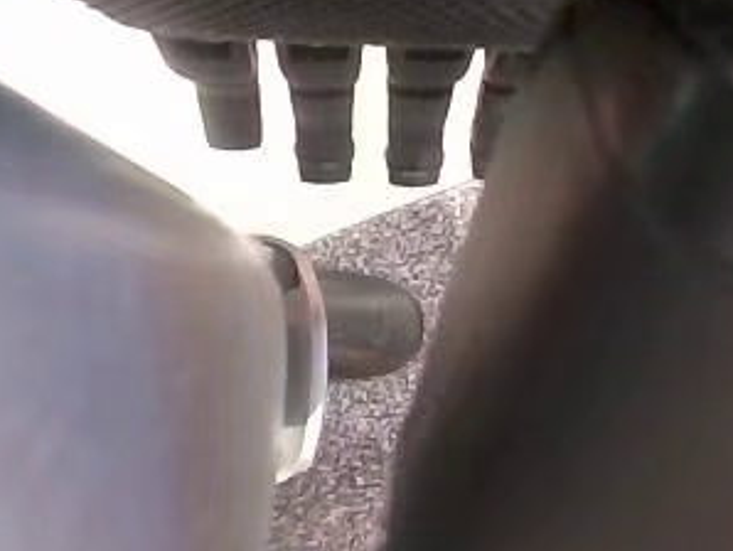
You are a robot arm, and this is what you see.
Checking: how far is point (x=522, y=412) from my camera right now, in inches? Roughly 2.8 inches.
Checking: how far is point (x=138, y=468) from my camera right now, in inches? Roughly 3.1 inches.
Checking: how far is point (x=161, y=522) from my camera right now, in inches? Roughly 3.2 inches.
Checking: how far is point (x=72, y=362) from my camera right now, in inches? Roughly 2.9 inches.
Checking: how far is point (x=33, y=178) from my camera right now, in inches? Roughly 2.9 inches.
